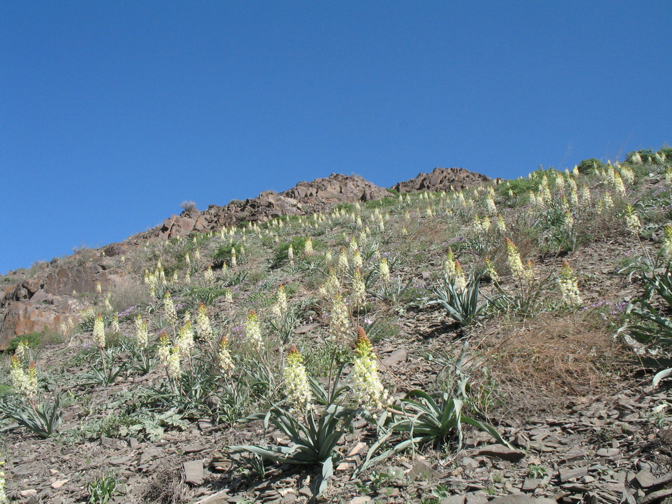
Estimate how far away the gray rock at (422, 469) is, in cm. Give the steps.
Edges: (408, 476), (439, 473)
True span ~ 23.7 cm
Apparent span = sqrt((439 - 408)**2 + (476 - 473)**2) = 31 px
Focal length ~ 370 px
Depth = focal length * true span / apparent span = 370 * 23.7 / 31 = 282.9 cm
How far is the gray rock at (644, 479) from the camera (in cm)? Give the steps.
Edges: (639, 470), (652, 486)
True span ~ 12.4 cm
Apparent span = sqrt((652 - 639)**2 + (486 - 470)**2) = 21 px
Depth = focal length * true span / apparent span = 370 * 12.4 / 21 = 218.5 cm
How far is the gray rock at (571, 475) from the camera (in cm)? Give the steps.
Edges: (559, 476), (587, 470)
True span ~ 19.4 cm
Apparent span = sqrt((587 - 559)**2 + (476 - 470)**2) = 29 px
Depth = focal length * true span / apparent span = 370 * 19.4 / 29 = 247.5 cm
